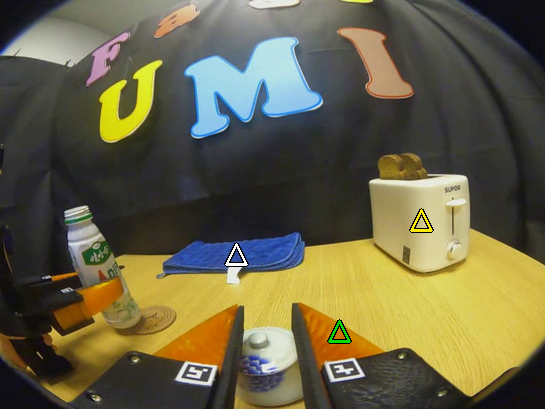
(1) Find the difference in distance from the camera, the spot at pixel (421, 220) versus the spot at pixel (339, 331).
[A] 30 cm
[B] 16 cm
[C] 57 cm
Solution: [B] 16 cm
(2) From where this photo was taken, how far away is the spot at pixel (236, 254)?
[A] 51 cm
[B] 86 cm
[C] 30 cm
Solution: [A] 51 cm
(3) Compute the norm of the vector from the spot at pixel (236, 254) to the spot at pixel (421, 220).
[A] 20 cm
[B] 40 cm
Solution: [B] 40 cm
